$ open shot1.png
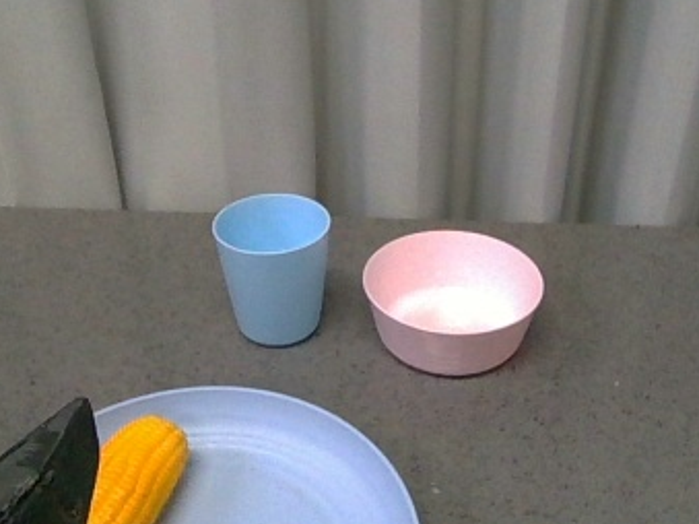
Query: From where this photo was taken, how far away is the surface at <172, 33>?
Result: approx. 634 mm
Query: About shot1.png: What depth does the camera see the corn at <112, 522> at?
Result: approx. 384 mm
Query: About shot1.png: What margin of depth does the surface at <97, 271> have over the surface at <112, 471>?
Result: approx. 233 mm
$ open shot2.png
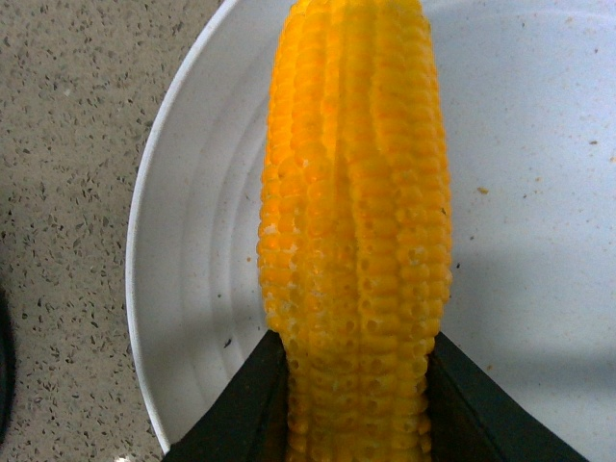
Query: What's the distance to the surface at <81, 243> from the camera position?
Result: approx. 140 mm
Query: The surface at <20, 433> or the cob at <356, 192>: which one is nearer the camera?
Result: the cob at <356, 192>
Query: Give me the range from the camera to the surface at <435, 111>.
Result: approx. 79 mm
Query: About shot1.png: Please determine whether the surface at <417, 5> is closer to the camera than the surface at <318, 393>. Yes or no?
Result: no
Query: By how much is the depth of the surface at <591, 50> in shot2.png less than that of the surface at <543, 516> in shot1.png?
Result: 327 mm
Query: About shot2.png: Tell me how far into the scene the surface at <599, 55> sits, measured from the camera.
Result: approx. 105 mm
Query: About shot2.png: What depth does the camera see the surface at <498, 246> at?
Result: approx. 112 mm
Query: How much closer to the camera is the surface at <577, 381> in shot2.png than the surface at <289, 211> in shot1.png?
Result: 457 mm
